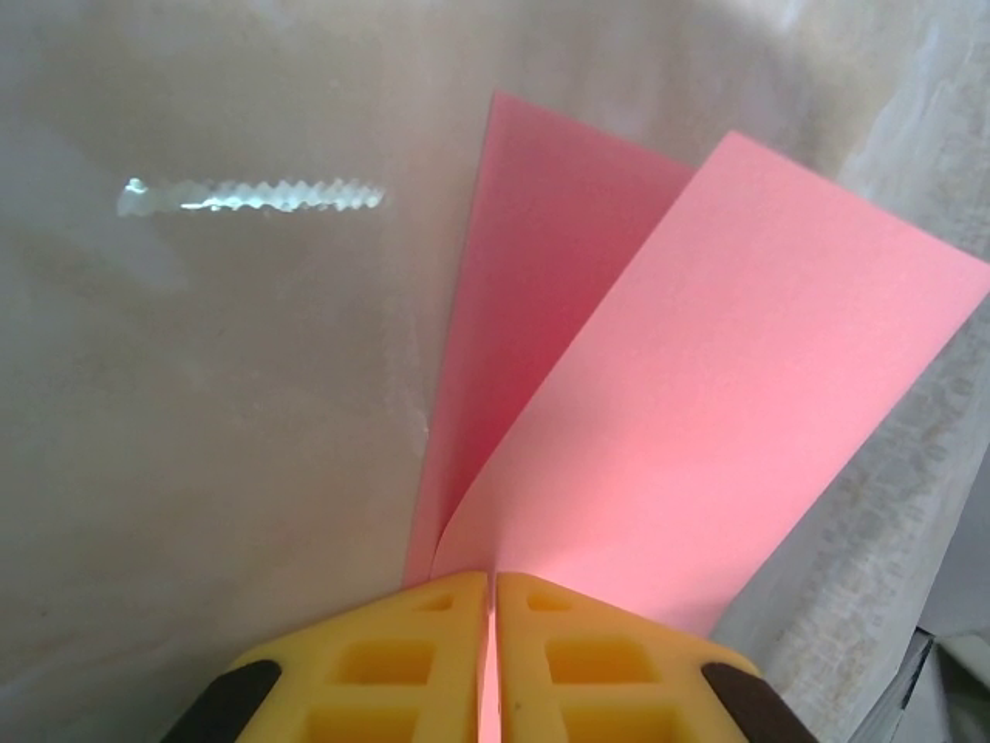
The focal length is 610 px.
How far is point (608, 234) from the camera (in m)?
0.09
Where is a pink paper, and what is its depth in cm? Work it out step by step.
Pixel: (573, 197)
Edges: (416, 581), (594, 130)
Span in pixels = sqrt((594 - 416)**2 + (581 - 130)**2) = 485 px
Real span ~ 6.5 cm
Depth = focal length * real span / span in pixels = 610 * 6.5 / 485 = 8.2 cm
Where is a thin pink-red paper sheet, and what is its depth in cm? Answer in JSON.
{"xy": [678, 347], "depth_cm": 10.7}
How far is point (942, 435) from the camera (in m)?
0.29
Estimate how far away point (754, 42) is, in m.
0.09
